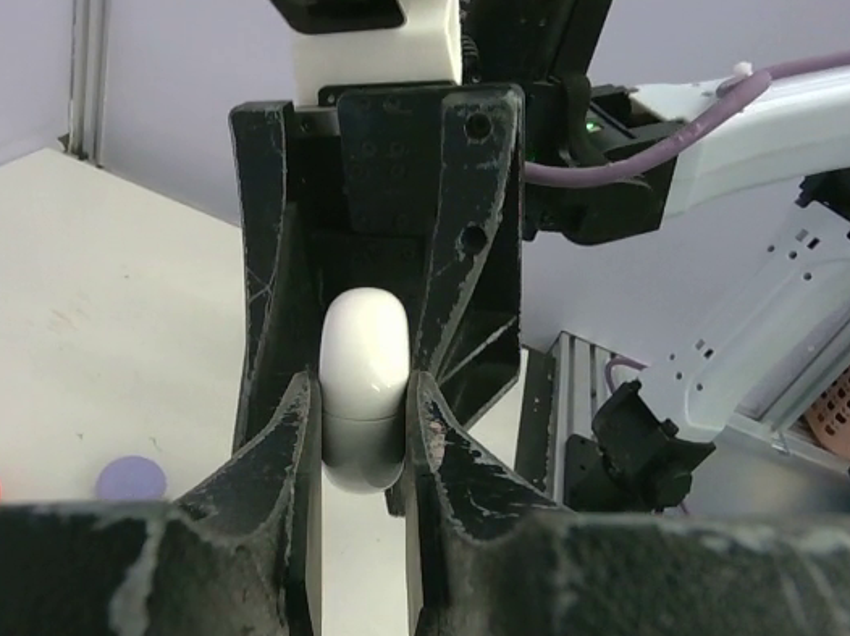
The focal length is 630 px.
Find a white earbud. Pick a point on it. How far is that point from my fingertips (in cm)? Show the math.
Where the fingertips would meet: at (366, 385), depth: about 14.9 cm
White earbud: at (364, 341), depth: about 13.8 cm
Forward = object depth - fingertip depth = 13.8 - 14.9 = -1.1 cm
Right of the fingertips: about 0.0 cm
Down from the fingertips: about -1.1 cm
Straight-line distance = sqrt(forward^2 + right^2 + down^2) = sqrt((-1.1)^2 + 0.0^2 + (-1.1)^2) = 1.6 cm
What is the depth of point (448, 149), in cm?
18.7
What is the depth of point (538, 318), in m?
0.867
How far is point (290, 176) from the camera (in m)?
0.210
